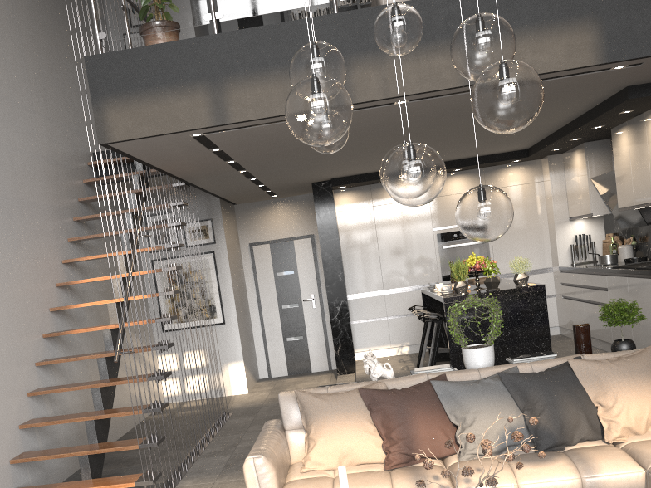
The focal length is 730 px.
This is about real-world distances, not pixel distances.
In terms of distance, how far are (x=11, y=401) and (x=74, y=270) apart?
2.04m

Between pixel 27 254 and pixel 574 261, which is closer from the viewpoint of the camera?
pixel 27 254

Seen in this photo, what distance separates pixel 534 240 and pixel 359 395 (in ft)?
19.5

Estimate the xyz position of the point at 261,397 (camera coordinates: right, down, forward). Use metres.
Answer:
(-0.83, 1.98, 9.20)

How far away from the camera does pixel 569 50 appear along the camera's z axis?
503cm

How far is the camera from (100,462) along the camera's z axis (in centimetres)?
556

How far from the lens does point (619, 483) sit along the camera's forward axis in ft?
12.1

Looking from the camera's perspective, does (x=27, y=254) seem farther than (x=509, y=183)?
No

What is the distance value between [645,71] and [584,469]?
312 centimetres

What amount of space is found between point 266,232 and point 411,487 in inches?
292

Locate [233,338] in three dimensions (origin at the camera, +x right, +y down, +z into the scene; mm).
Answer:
(-1239, 1270, 9706)

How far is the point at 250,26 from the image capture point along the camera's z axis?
10966 millimetres

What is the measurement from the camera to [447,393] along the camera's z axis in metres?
4.34

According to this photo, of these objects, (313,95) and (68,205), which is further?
(68,205)

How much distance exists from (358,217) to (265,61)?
4847mm

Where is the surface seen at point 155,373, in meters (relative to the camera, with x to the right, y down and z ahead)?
(-1.36, 1.03, 5.69)

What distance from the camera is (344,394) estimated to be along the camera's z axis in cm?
444

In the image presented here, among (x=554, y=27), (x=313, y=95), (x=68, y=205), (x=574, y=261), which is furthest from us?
(x=574, y=261)

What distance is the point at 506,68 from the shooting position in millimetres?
2473

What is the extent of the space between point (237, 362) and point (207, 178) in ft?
9.92

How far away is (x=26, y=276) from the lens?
6.24m

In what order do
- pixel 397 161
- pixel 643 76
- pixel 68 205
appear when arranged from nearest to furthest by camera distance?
pixel 397 161 → pixel 643 76 → pixel 68 205

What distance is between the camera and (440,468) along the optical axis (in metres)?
3.99
